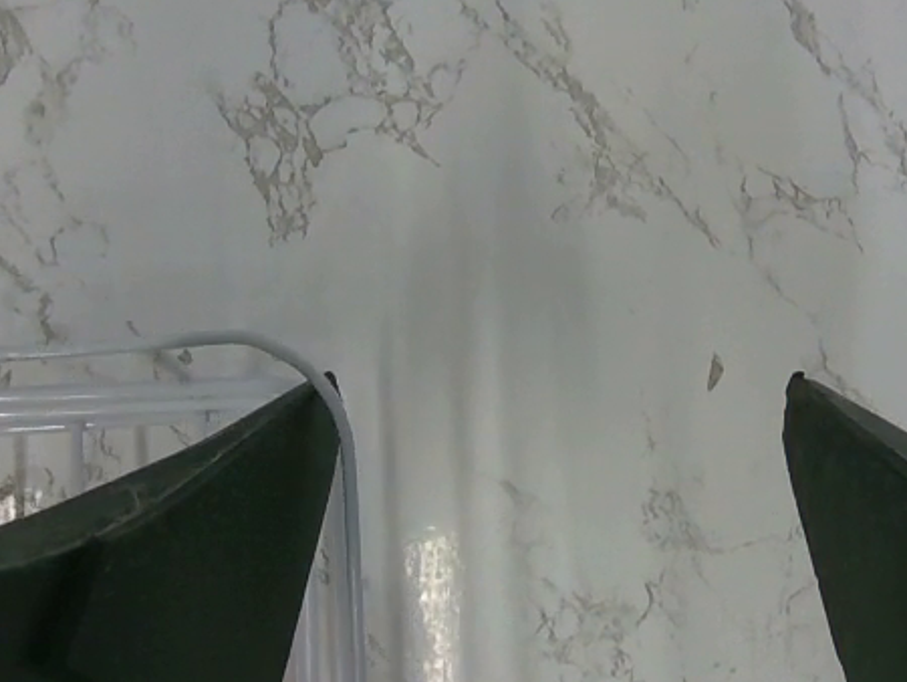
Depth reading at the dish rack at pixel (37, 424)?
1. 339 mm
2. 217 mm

2. 217 mm

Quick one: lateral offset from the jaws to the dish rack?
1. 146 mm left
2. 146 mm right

1. 146 mm left

